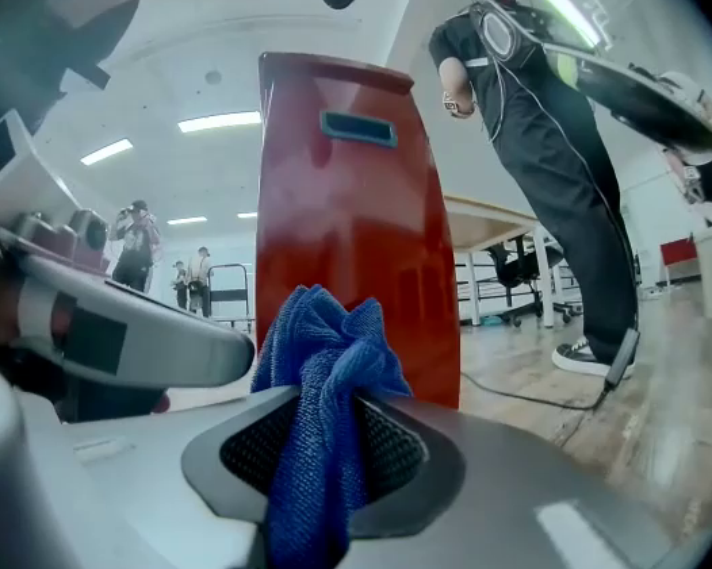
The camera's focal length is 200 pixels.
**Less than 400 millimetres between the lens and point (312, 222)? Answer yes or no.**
yes

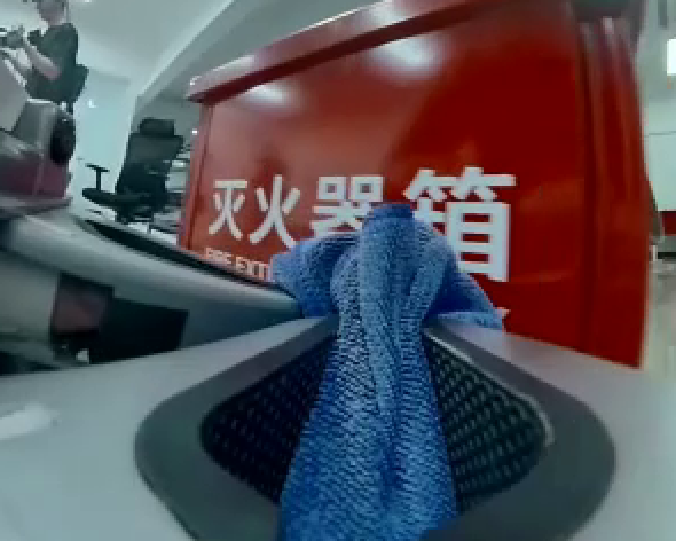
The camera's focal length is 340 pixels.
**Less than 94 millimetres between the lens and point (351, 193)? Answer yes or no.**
no

